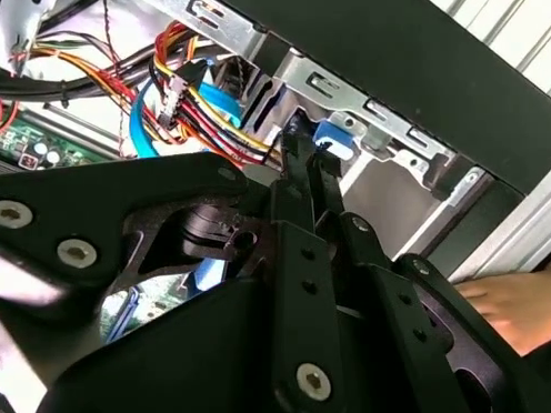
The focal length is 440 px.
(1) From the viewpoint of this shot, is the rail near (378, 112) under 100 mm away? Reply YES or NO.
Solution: NO
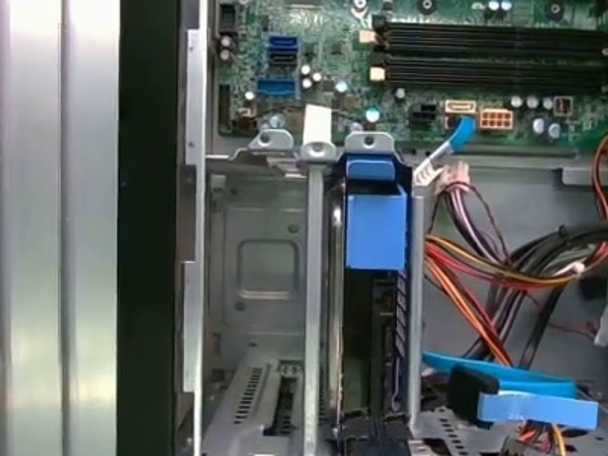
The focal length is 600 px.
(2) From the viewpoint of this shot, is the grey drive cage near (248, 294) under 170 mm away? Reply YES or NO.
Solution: NO
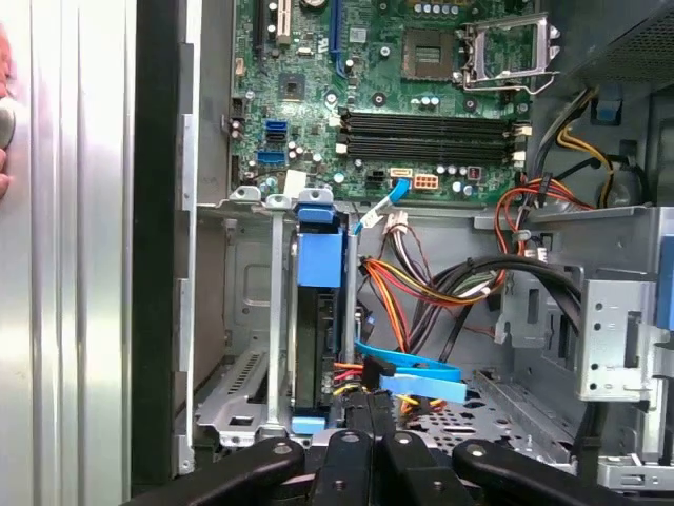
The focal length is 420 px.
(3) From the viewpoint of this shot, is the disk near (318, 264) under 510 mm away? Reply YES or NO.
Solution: YES
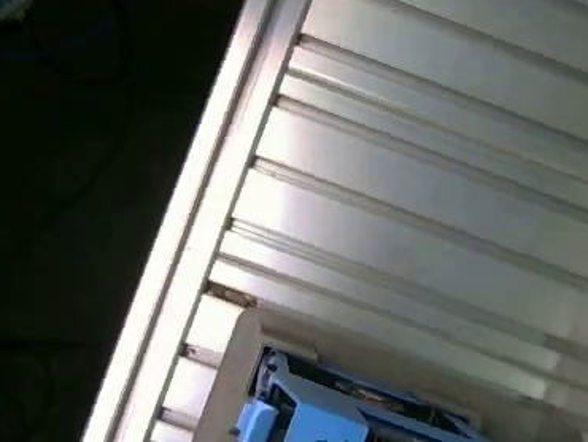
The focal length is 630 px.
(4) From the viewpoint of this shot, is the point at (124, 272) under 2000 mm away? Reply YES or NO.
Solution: YES
